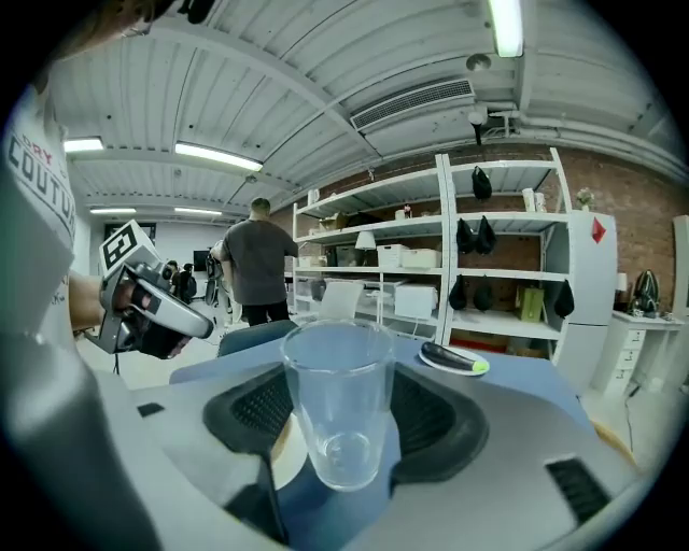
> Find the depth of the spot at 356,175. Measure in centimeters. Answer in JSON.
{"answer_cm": 225.0}
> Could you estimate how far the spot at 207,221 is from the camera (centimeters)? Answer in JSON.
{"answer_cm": 393.0}
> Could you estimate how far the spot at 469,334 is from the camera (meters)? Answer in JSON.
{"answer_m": 1.416}
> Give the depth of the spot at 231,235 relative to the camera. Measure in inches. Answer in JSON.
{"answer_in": 41.2}
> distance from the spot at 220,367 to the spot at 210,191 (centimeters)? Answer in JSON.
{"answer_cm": 424.4}
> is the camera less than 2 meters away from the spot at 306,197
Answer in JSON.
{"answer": false}
